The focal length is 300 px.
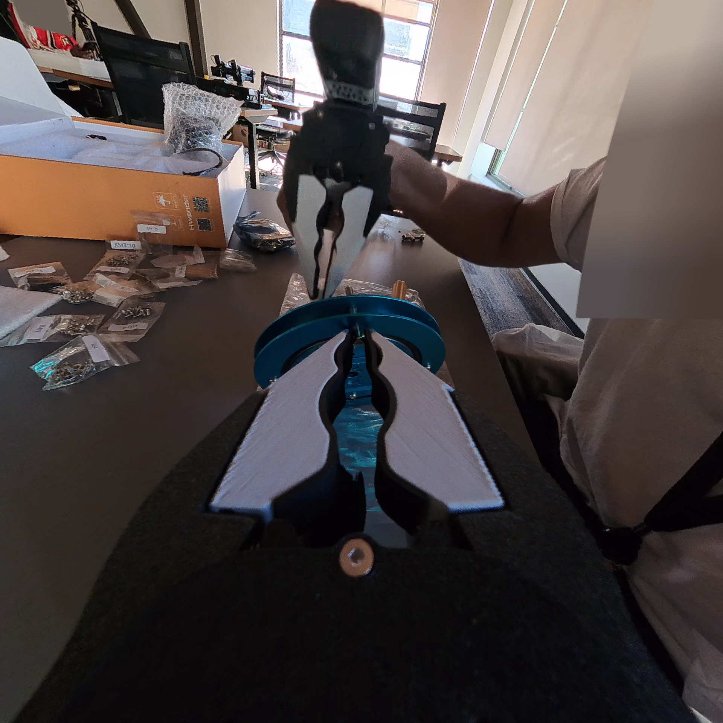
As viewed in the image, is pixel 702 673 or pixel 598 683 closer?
pixel 598 683

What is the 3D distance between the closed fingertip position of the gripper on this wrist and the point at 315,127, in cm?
20.9

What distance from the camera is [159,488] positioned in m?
0.067

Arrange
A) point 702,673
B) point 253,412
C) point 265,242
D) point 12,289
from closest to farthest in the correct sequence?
point 253,412
point 702,673
point 12,289
point 265,242

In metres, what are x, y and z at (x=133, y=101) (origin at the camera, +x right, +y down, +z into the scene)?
(-1.279, -1.456, 1.699)

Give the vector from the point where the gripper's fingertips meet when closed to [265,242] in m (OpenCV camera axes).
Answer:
(-0.134, -0.152, 0.272)

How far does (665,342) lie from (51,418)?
47.5 cm

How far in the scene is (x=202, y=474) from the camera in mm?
70

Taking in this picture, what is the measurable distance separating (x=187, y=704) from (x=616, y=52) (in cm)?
358.1

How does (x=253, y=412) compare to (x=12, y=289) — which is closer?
(x=253, y=412)

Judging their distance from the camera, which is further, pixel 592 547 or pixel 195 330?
pixel 195 330

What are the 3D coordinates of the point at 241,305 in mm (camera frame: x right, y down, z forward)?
(-131, -61, 332)

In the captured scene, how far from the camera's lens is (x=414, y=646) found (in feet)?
0.138

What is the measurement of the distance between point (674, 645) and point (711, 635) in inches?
1.98

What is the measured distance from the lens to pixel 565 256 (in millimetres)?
366

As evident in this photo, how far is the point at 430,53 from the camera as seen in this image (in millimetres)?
4622

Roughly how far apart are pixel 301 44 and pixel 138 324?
6506 millimetres

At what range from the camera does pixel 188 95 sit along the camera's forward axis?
1.728ft

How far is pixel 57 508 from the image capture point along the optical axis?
16.3 cm

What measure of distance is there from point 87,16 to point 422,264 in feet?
21.935

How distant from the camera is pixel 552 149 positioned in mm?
2751

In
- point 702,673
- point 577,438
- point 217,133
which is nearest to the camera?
point 702,673

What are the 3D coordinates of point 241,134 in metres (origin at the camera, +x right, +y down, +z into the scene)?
(-1.701, -3.218, 4.302)

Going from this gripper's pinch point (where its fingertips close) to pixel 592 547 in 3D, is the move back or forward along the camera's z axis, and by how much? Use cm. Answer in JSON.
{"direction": "back", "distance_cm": 9.6}

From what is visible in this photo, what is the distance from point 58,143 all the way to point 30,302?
399 millimetres

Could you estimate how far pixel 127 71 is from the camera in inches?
63.22

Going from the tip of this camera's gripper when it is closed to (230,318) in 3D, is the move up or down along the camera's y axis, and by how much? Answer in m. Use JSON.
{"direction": "up", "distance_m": 0.029}
